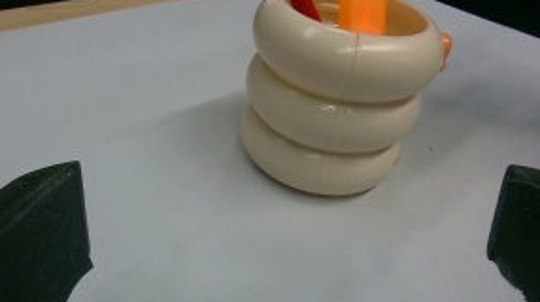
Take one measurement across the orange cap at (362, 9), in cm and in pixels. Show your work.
True size ≈ 2.7 cm
Opposite edges: (340, 9), (386, 9)
Size in pixels = 386 - 340 = 46 px
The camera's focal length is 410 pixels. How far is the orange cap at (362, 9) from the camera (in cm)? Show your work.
Distance from the camera = focal length × true size / size in pixels = 410 × 2.7 / 46 = 24.1 cm
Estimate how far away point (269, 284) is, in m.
0.196
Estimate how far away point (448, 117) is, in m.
0.341
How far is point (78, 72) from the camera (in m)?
0.323
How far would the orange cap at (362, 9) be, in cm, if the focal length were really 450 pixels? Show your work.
Distance from the camera = focal length × true size / size in pixels = 450 × 2.7 / 46 = 26.4 cm
